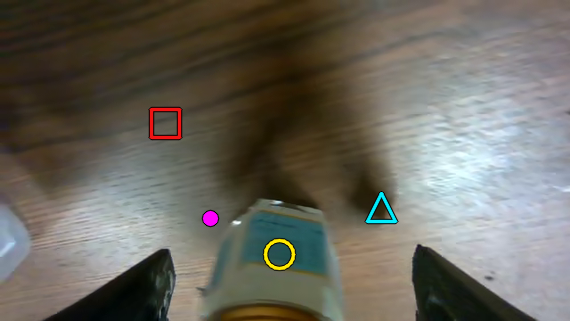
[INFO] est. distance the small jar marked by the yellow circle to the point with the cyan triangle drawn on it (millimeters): 44
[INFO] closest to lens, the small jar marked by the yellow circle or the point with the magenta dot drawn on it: small jar marked by the yellow circle
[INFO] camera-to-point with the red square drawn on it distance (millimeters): 92
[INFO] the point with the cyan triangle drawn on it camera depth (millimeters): 105
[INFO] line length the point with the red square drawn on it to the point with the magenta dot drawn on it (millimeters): 41
